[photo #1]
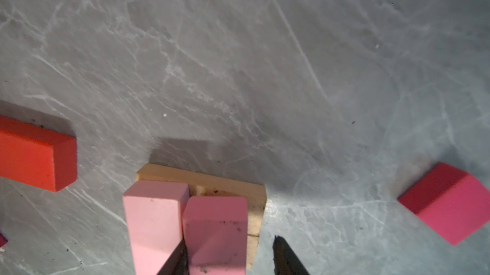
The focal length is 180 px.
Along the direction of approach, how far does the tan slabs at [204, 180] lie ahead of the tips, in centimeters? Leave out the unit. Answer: 2.5
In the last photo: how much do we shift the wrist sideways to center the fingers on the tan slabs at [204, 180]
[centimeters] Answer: left: 1.5
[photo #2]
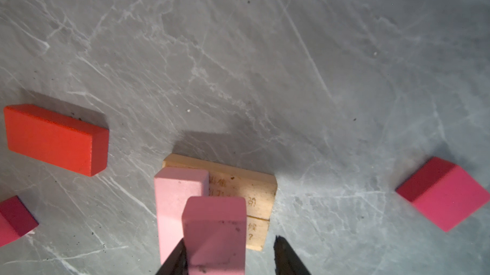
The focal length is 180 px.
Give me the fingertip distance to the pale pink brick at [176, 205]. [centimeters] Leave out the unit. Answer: 3.8
